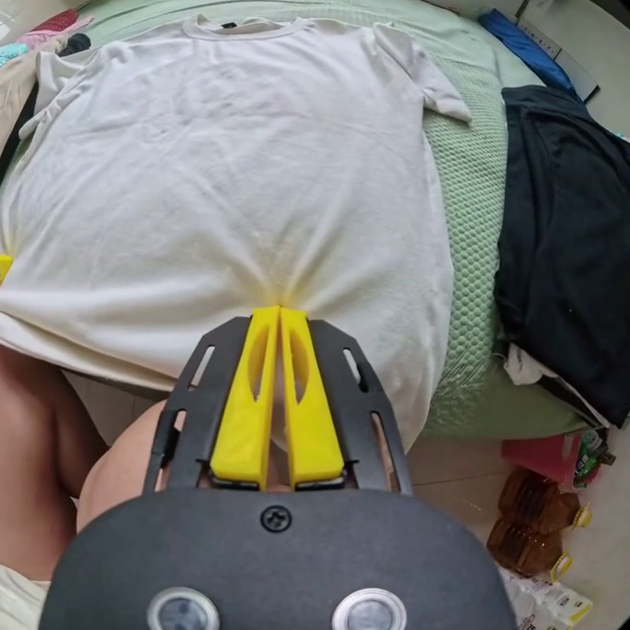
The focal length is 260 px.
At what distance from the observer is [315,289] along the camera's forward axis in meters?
0.16

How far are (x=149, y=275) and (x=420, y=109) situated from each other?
0.959 feet

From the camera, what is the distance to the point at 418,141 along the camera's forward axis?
19.4 cm

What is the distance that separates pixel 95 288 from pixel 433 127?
12.84 inches

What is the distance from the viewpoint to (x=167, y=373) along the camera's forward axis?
0.14 m

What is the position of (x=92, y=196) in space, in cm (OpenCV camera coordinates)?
(-18.6, -10.4, 15.4)

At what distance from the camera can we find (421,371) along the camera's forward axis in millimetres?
165

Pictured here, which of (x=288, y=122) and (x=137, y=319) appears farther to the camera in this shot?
(x=288, y=122)

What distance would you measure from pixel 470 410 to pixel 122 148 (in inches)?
15.15

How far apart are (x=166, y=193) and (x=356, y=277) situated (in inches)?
6.06

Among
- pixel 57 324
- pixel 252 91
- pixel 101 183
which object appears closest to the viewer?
pixel 57 324

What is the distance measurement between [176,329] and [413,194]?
0.645ft

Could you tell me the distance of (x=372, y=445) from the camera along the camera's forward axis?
6.5cm

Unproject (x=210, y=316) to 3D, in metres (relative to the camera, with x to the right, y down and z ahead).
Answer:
(-0.066, 0.001, 0.155)

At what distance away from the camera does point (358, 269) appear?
0.533 feet

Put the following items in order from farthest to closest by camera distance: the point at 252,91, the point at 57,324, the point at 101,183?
the point at 252,91
the point at 101,183
the point at 57,324

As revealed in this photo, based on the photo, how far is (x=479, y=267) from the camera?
175 millimetres

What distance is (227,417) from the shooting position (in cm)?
6.8

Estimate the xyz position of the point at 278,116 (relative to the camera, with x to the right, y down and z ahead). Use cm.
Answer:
(-2.7, -17.2, 18.5)

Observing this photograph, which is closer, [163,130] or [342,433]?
[342,433]

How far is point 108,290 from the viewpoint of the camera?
5.66 inches

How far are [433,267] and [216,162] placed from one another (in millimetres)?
178

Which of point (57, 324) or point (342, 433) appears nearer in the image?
point (342, 433)
